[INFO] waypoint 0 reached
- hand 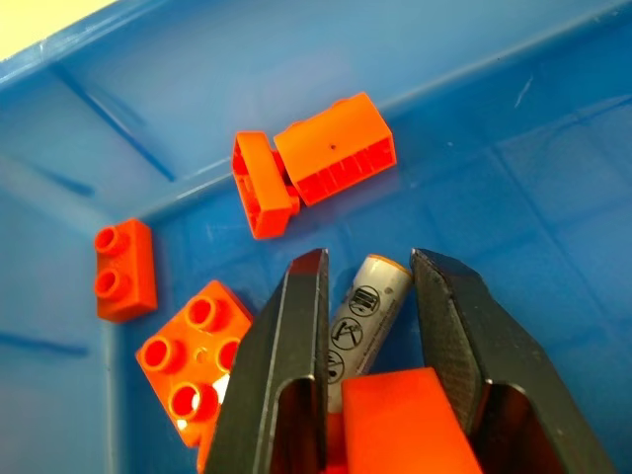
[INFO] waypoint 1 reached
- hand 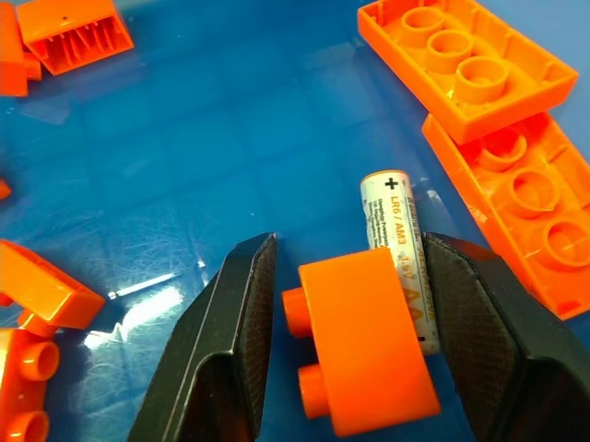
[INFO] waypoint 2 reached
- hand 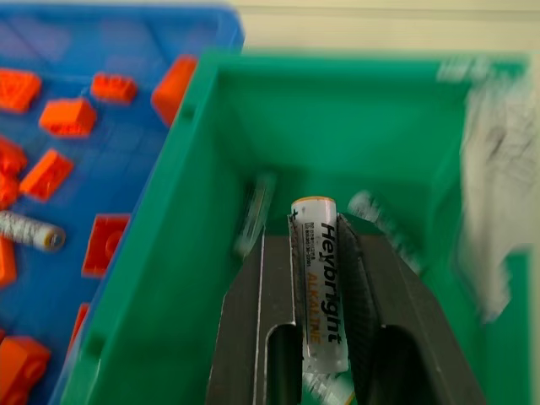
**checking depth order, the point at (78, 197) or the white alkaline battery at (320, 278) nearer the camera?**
The white alkaline battery at (320, 278)

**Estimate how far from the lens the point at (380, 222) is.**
6.5 inches

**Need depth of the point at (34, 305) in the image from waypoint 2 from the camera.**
7.6 inches

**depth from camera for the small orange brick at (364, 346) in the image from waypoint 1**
3.0 inches

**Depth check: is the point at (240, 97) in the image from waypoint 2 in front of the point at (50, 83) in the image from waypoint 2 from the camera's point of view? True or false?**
True

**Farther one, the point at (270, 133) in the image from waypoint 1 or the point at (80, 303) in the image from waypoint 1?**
The point at (270, 133) in the image from waypoint 1

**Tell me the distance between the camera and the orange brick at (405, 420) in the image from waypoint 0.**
2.4 inches

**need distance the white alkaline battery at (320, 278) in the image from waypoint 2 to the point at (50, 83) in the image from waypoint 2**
11.5 inches

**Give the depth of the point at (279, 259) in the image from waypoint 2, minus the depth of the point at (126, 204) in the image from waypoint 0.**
-2.6 inches

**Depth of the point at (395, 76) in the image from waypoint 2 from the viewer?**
4.7 inches

